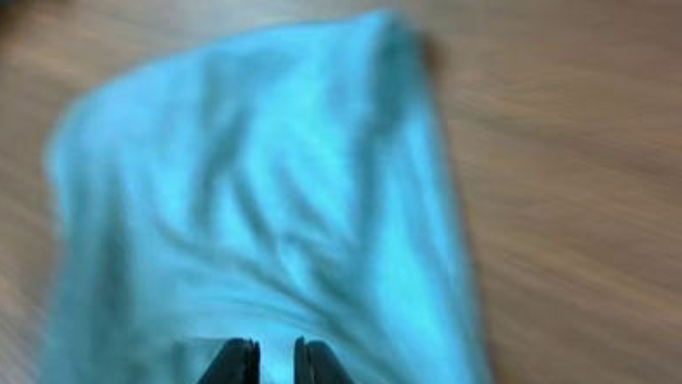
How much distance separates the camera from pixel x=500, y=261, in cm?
23.6 cm
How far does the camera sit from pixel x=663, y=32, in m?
0.226 m
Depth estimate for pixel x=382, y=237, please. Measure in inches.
9.7 in
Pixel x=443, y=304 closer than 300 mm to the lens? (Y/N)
Y
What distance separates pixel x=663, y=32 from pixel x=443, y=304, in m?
0.135 m
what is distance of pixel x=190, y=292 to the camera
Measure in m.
0.271 m
